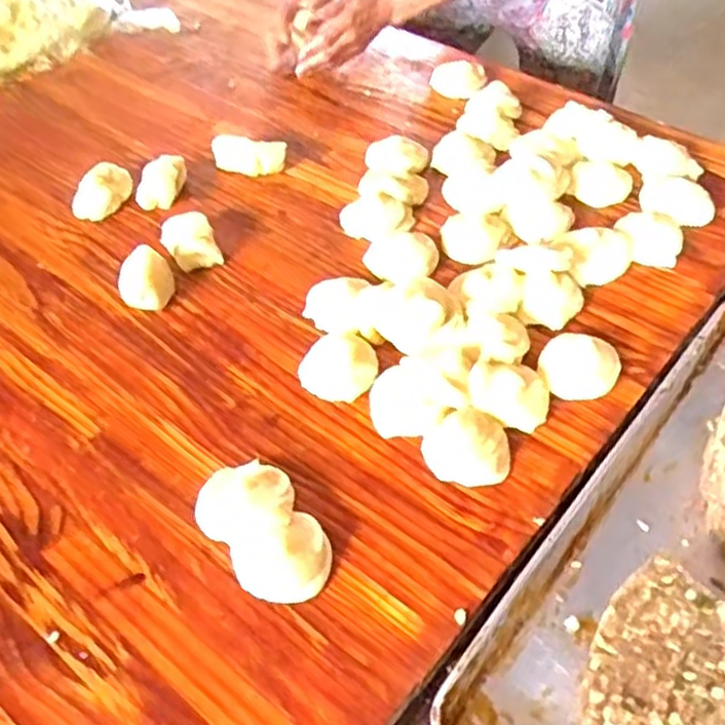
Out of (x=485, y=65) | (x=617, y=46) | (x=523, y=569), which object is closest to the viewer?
(x=523, y=569)

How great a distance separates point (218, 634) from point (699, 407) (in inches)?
21.26

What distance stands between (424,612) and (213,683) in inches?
7.02

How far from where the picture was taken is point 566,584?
68.9 cm

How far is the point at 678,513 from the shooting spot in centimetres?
74.1

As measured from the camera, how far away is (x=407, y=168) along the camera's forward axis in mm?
1002

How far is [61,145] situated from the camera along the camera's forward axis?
106.0 cm

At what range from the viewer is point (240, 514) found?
0.666 m

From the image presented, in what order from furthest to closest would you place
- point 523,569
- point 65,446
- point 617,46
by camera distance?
point 617,46, point 65,446, point 523,569

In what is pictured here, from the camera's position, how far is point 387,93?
1176 mm

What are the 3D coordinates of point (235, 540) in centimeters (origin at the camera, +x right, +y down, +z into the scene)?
(-10.8, 15.2, 66.1)

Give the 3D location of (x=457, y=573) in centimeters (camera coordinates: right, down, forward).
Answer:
(8.2, 18.2, 66.6)

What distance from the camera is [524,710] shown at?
625 mm

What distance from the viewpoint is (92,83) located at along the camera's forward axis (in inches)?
46.96

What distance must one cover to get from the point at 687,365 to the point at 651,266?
0.501 ft

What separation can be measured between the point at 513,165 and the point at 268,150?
33.0 centimetres

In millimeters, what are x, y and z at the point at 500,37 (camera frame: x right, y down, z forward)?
(299, -703, 1673)

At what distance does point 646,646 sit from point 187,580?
380 millimetres

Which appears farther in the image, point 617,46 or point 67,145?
point 617,46

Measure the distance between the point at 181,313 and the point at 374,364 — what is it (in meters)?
0.234

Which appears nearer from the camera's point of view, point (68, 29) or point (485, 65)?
point (485, 65)

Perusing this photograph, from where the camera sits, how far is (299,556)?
64.4 cm

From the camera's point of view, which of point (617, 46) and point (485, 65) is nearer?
point (485, 65)
